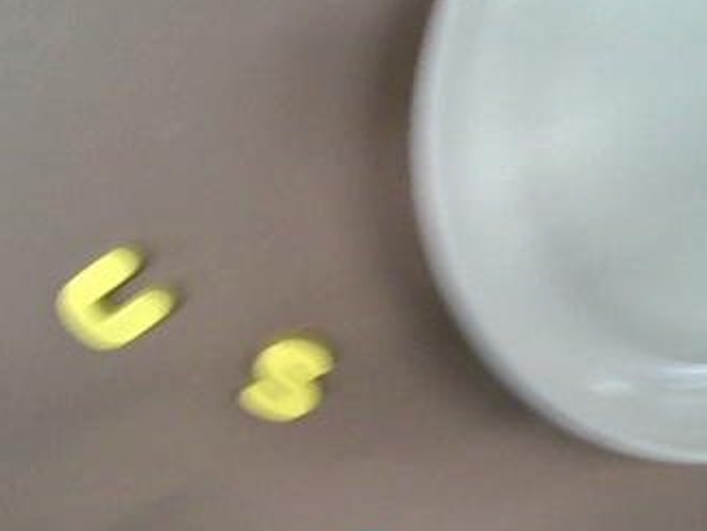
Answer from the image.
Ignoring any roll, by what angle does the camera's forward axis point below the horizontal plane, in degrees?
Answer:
73
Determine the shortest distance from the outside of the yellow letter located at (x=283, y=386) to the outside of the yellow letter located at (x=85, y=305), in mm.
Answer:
28
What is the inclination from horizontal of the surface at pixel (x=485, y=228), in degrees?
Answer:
43
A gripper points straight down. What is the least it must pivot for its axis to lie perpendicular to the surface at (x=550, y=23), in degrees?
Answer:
8
